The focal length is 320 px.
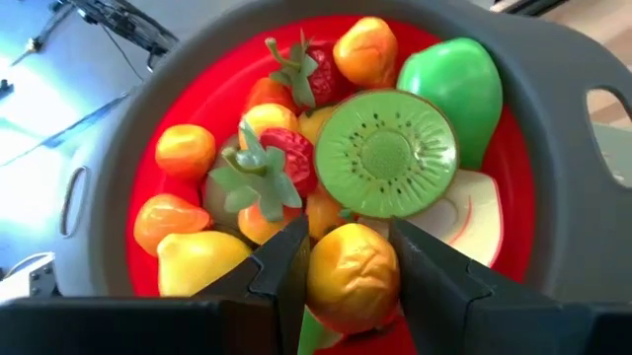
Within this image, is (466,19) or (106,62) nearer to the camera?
(466,19)

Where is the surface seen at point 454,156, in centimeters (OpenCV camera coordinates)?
(4.8, -0.8, 11.1)

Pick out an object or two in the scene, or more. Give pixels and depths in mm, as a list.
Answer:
- yellow-orange fruit (353, 276): 84 mm
- kiwi slice (388, 149): 114 mm

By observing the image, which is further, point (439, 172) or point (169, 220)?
point (169, 220)

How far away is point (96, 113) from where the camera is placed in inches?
71.94

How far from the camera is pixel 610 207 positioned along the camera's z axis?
0.093 metres

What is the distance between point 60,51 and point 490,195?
2820mm

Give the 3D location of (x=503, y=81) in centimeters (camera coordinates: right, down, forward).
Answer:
(7.0, -3.7, 12.0)

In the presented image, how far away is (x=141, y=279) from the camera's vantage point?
5.97 inches

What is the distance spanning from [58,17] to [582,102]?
3.099 metres

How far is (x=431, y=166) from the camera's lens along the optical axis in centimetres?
11.1

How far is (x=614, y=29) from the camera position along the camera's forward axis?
0.330 meters

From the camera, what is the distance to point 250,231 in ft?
0.464

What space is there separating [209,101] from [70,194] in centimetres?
8.5

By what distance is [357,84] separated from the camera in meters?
0.153

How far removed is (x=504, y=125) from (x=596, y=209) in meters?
0.043

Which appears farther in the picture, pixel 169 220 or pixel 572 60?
pixel 169 220

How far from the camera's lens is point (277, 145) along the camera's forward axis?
0.123 m
